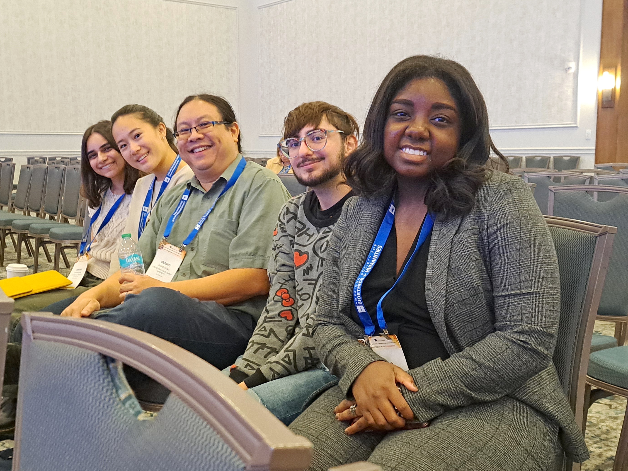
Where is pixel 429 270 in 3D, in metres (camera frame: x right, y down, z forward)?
(0.23, 0.07, 1.40)

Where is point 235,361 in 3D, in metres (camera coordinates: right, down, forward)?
(-0.23, 0.37, 2.00)

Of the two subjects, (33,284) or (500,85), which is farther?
(500,85)

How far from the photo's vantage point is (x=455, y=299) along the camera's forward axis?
138 centimetres

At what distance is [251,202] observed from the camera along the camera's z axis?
7.36 ft

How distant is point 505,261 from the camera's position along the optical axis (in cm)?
135

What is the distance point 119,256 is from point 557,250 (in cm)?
166

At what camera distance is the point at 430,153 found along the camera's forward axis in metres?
1.49

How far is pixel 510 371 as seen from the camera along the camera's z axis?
134 cm

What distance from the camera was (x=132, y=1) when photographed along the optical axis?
46.6 feet

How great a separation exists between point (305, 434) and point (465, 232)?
521 millimetres

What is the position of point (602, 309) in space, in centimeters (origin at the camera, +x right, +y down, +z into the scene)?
(110, 28, 265)

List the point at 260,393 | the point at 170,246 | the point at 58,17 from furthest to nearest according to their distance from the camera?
the point at 58,17 → the point at 170,246 → the point at 260,393

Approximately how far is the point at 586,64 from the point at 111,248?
8836 mm

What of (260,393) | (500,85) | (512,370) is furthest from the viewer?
(500,85)

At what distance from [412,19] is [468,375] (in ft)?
38.5

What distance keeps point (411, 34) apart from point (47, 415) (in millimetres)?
12299

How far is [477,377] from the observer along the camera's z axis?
4.36 feet

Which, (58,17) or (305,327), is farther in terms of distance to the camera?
(58,17)

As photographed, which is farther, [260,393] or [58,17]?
[58,17]

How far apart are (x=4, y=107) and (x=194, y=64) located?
424 cm

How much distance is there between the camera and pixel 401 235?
1528 millimetres

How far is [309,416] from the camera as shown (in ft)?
4.80
